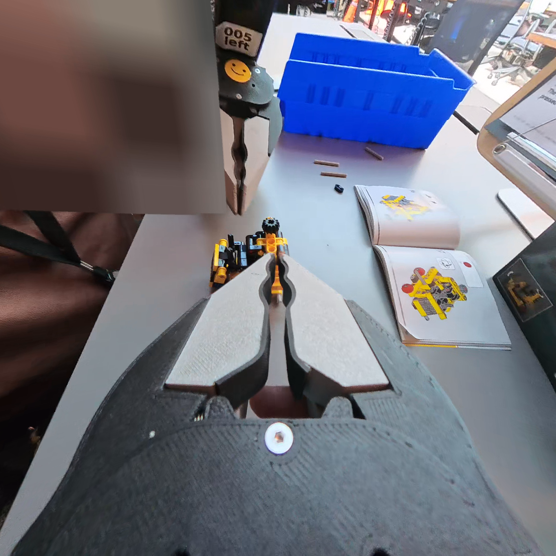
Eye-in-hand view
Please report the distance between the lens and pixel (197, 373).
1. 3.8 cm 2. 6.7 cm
2. 6.7 cm
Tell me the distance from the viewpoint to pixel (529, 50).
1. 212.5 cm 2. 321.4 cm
2. 321.4 cm
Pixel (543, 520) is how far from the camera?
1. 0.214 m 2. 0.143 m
2. 0.143 m
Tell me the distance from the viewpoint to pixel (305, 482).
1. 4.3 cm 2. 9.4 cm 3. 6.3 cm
1. 4.3 cm
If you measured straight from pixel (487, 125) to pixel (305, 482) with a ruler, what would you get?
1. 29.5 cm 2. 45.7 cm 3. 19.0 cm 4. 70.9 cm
2. 45.7 cm
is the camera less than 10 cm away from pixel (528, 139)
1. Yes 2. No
2. No
